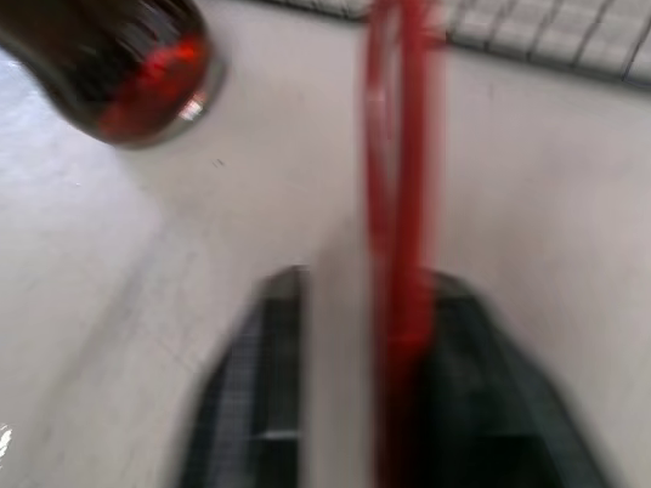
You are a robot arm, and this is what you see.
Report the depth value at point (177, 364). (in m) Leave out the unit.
0.122
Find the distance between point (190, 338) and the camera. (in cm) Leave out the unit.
12.5
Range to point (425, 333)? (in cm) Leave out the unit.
7.1
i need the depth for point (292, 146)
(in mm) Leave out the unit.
147
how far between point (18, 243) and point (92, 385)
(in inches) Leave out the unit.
2.4
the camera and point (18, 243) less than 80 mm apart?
No.
